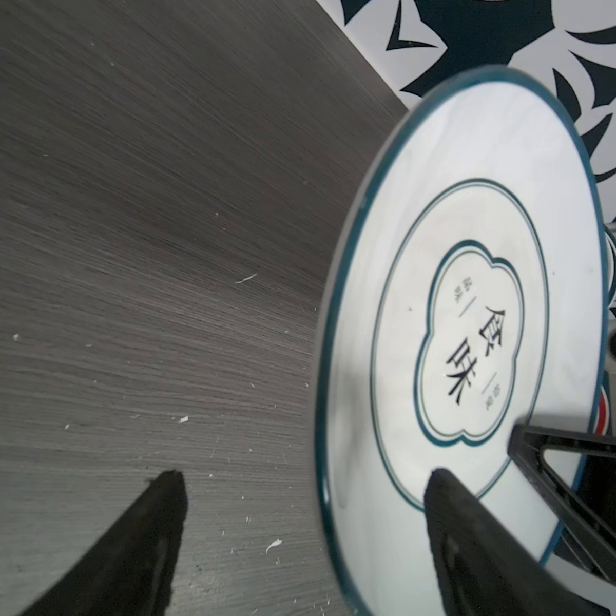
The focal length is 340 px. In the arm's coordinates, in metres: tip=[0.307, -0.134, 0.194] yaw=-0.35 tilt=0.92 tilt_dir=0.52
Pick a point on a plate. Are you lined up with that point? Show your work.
Plate: at (462, 347)
Spot straight below the gripper: (299, 493)
Offset right in the picture: about 0.080 m
Offset up in the picture: about 0.038 m
Picture right, in the arm's axes = (cos(yaw), sin(yaw)) = (cos(-0.35), sin(-0.35)) = (0.939, -0.343)
Picture up, in the arm's axes = (-sin(yaw), cos(yaw)) = (0.343, 0.939)
Move = offset right * picture right + offset up * picture up = 0.080 * (0.939, -0.343) + 0.038 * (0.343, 0.939) = (0.088, 0.008) m
New position = tip + move = (0.307, -0.134) + (0.088, 0.008) = (0.395, -0.126) m
Distance to move = sqrt(0.088^2 + 0.008^2) = 0.088 m
Lined up (within 0.02 m)? 0.088 >= 0.02, so no
